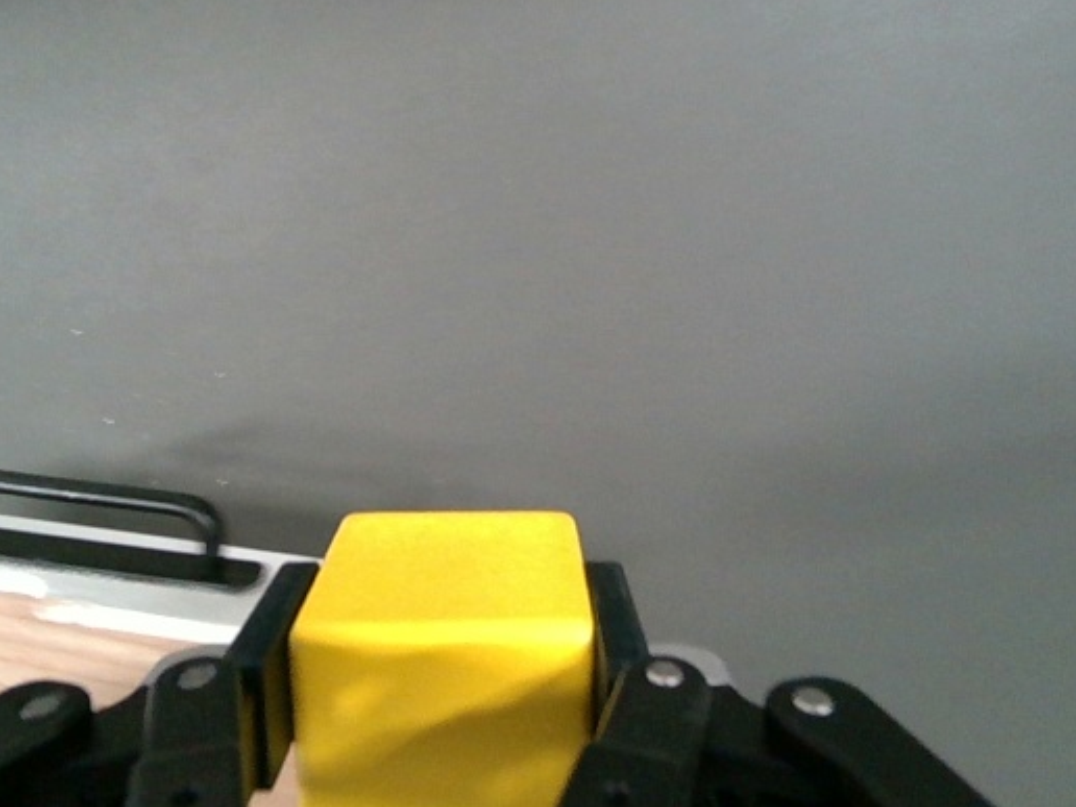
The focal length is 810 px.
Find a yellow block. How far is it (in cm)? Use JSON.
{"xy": [443, 634], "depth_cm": 12.7}
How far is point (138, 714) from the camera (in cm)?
11.3
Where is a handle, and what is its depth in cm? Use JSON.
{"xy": [192, 509], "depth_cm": 34.8}
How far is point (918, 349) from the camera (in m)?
0.475
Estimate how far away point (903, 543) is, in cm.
48.7
